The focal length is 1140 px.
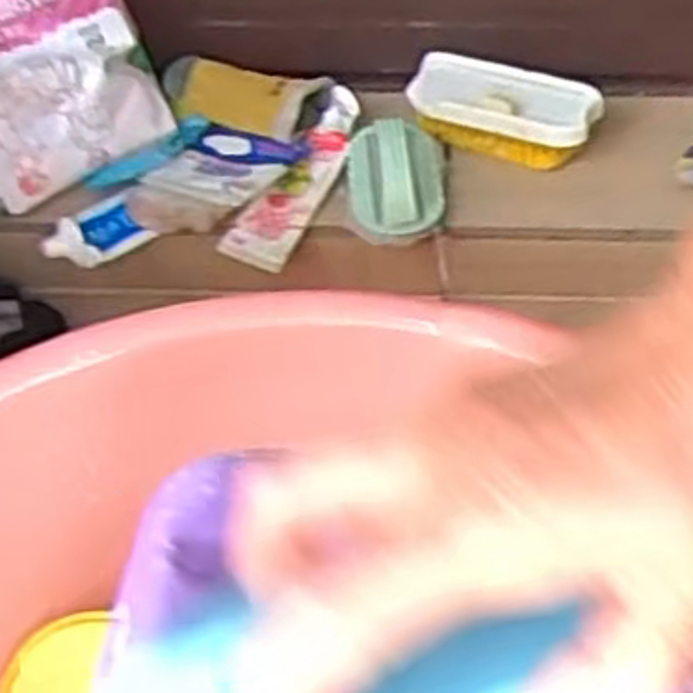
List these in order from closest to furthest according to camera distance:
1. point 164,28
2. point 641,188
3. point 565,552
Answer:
point 565,552 → point 641,188 → point 164,28

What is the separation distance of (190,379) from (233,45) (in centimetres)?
36.1

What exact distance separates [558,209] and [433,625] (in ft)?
1.861

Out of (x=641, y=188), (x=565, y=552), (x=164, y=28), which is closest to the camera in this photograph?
(x=565, y=552)

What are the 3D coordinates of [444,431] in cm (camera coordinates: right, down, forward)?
(2.2, 1.9, 24.7)

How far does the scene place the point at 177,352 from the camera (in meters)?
0.567

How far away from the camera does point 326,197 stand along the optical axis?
0.790 metres

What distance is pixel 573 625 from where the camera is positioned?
23.4 centimetres

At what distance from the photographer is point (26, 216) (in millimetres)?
819

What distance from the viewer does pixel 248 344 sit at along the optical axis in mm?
574

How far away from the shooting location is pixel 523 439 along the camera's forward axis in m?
0.233

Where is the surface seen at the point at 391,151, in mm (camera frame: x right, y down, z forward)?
(31, -131, 775)

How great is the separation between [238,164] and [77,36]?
13.7cm

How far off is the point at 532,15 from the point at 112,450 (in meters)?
0.440

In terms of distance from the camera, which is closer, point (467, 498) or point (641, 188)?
point (467, 498)

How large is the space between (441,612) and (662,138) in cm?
62.6

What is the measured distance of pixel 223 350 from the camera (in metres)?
0.573

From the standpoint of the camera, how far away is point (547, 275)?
0.779m

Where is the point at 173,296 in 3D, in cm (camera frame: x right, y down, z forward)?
(-12.5, -3.7, 86.7)

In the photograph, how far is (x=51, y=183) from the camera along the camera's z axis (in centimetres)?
80.6

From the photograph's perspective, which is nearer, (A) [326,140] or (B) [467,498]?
(B) [467,498]

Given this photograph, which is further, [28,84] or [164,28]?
[164,28]

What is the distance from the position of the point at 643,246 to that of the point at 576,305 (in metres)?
0.071
